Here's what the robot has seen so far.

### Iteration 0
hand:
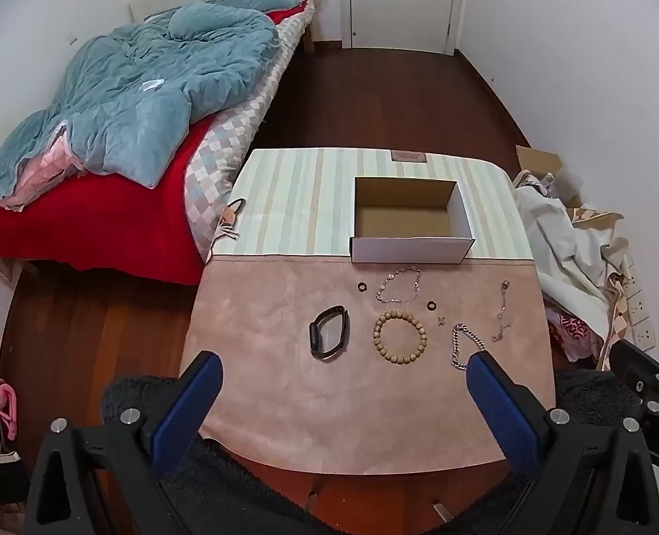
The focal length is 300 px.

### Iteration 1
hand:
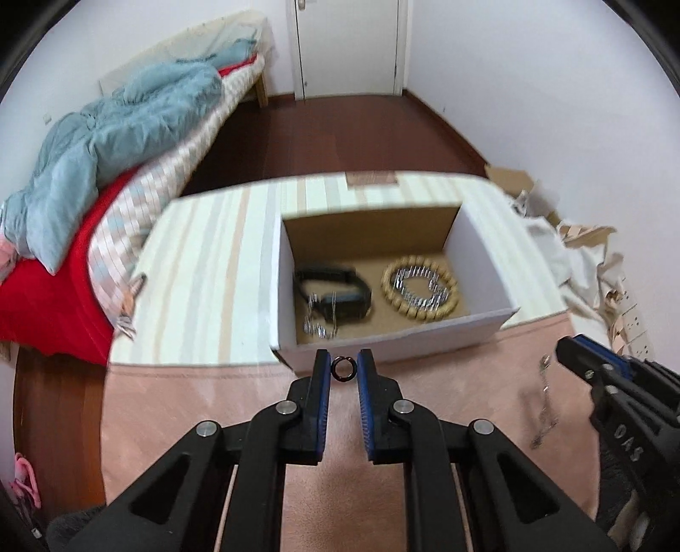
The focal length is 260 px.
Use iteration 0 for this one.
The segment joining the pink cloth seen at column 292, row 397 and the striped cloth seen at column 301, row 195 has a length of 355 millimeters.
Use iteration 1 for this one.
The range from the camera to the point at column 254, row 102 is 1740 millimeters.
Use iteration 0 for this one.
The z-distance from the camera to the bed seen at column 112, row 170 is 519 millimeters.
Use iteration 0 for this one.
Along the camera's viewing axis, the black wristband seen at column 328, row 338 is 409 millimeters out.
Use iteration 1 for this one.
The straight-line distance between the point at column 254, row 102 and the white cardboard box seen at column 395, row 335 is 2404 millimeters.
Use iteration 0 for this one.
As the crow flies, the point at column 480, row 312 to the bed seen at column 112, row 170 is 791 millimeters.
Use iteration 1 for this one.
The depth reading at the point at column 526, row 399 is 191 millimeters.
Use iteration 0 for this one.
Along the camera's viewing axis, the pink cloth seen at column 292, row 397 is 370 millimeters out.
